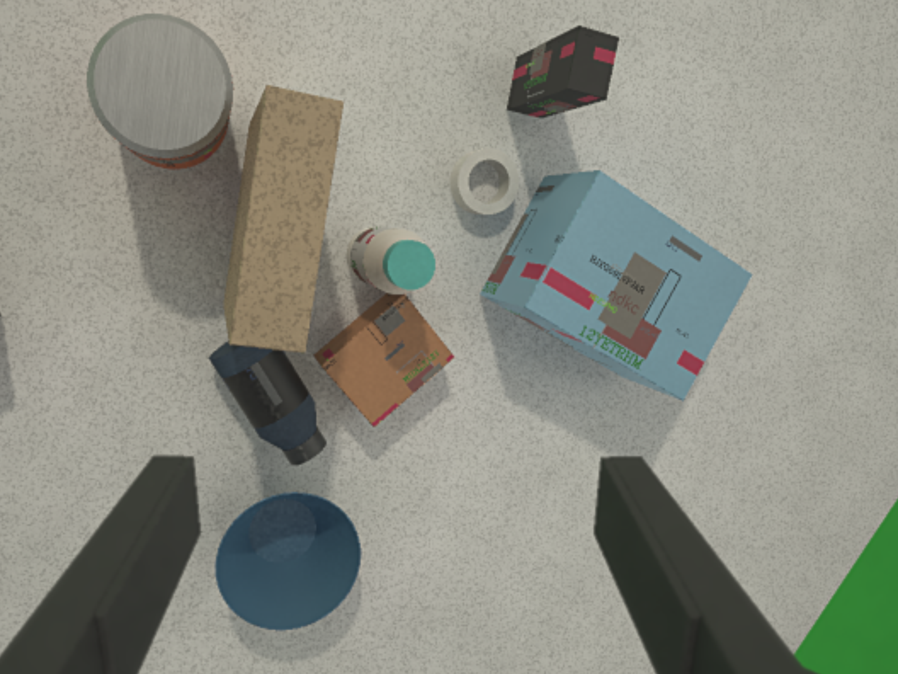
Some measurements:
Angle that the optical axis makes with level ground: 69°
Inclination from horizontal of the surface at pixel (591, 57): 0°
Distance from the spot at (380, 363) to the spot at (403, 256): 101 mm
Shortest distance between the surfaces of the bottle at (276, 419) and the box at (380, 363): 16 mm
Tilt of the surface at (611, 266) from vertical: 90°
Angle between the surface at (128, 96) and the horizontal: 0°
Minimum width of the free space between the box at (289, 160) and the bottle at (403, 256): 43 mm
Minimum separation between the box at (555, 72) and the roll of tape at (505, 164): 34 mm
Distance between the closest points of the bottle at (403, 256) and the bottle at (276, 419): 71 mm
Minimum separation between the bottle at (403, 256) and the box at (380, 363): 6 mm
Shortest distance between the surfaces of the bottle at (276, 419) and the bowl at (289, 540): 19 mm
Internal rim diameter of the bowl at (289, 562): 97 mm
